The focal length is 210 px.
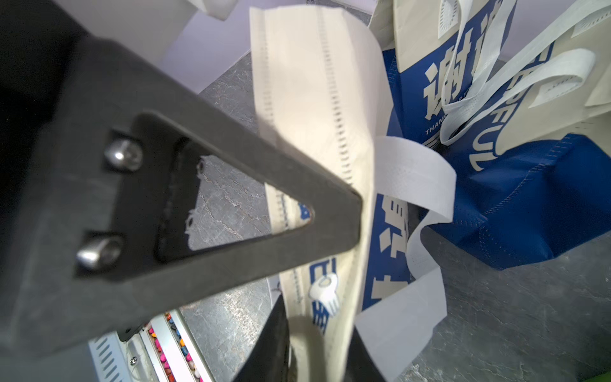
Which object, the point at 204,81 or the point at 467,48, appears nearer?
the point at 467,48

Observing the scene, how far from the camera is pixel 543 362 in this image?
0.239 metres

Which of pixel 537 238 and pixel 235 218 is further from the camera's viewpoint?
pixel 235 218

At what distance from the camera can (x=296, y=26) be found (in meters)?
0.080

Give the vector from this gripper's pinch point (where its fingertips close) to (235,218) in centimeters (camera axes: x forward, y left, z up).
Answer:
(28.8, 12.9, -0.3)

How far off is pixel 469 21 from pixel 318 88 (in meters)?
0.216

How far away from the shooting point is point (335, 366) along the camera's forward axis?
0.064 meters

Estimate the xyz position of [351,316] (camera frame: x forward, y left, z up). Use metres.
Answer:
(0.065, -0.014, -0.037)

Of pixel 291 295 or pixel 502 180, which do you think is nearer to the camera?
pixel 291 295

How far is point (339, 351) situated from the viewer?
66 millimetres

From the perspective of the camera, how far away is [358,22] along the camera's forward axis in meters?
0.083

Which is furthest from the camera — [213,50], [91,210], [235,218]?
[213,50]

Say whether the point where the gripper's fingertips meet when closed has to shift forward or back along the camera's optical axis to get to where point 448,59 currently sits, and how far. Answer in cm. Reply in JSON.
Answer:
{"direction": "forward", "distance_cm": 10.9}

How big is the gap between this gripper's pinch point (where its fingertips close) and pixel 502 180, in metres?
0.218

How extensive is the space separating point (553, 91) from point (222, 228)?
41.6cm

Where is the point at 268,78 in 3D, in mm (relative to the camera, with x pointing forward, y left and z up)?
(75, 14, 35)

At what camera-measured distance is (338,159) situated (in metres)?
0.071

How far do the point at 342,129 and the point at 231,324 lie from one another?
0.344 meters

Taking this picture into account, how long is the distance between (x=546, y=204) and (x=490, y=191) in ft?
0.131

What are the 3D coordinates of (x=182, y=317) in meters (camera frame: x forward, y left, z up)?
(0.336, 0.195, -0.193)

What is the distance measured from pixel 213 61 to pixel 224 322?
551mm

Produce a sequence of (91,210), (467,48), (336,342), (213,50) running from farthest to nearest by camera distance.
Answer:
(213,50), (467,48), (336,342), (91,210)

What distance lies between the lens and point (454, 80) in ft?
0.757

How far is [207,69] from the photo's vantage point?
54.9 cm

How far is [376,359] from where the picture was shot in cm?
9.0

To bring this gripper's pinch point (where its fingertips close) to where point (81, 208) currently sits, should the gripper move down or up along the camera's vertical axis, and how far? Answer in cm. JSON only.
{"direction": "up", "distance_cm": 4.6}

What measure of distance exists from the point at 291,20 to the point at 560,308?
0.404 meters
